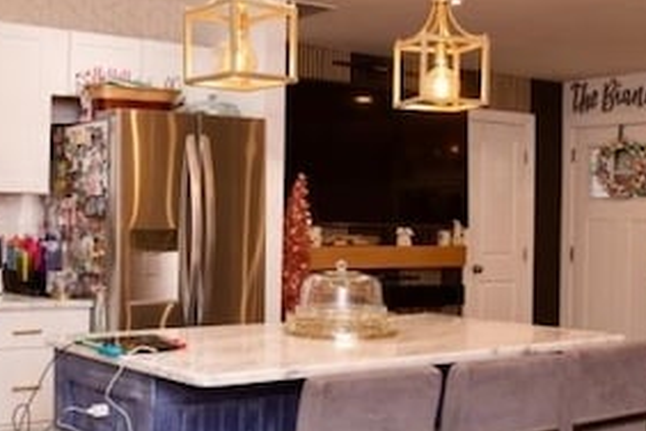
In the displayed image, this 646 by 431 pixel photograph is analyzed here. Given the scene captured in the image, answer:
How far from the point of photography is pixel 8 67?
464cm

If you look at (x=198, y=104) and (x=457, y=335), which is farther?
(x=198, y=104)

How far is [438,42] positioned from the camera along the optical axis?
12.0ft

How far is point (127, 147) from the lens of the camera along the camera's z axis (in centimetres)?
444

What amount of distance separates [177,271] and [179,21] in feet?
5.24

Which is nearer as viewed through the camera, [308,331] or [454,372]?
[454,372]

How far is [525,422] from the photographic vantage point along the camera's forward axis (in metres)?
2.85

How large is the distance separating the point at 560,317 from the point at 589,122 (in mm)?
1569

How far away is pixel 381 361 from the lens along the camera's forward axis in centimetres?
278

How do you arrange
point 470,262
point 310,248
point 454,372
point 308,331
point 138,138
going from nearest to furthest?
1. point 454,372
2. point 308,331
3. point 138,138
4. point 310,248
5. point 470,262

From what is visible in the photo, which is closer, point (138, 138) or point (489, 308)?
point (138, 138)

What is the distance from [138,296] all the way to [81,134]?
83 cm

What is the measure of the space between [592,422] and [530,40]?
153 inches

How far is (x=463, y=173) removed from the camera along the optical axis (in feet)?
24.9

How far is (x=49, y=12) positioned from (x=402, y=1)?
1827 millimetres

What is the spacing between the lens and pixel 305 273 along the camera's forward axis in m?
5.61

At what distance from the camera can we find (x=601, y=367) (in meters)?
3.07

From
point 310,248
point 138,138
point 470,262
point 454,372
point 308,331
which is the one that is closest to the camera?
point 454,372

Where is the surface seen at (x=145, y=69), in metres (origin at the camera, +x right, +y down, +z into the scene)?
(-0.88, -0.72, 5.01)

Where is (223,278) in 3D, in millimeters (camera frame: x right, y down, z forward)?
(-457, 287, 4658)

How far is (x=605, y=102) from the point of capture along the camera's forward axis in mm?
8074

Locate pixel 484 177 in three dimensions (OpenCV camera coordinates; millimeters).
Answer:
(1213, -286, 7837)

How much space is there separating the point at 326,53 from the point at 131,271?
293cm
